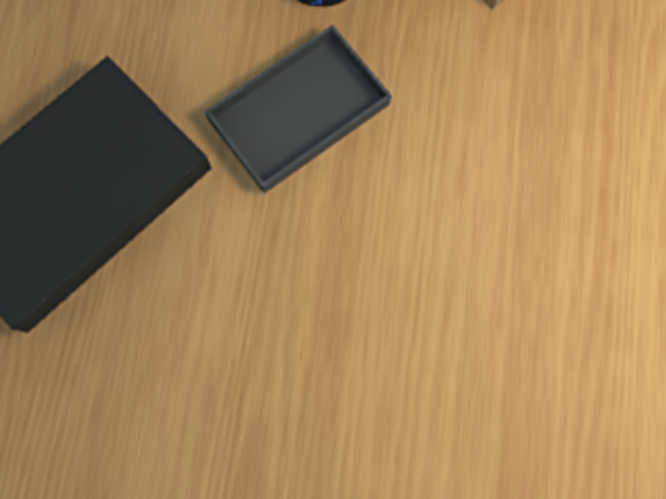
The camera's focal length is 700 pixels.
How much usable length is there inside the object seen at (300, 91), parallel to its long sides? 10.3 cm
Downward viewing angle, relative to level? 78°
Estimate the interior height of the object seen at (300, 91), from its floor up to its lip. 1.3 cm
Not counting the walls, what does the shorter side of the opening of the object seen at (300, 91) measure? 6.2 cm
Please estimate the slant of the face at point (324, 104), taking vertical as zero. 90°
